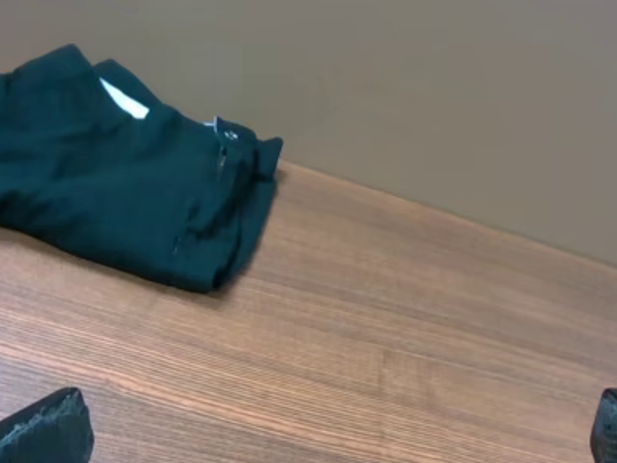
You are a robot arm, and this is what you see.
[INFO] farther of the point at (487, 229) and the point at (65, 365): The point at (487, 229)
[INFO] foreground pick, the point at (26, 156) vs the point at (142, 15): The point at (26, 156)
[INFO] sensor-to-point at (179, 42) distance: 22.2in
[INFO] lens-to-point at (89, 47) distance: 22.8in
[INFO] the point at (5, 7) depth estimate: 22.4in
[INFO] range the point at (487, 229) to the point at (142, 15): 18.0in
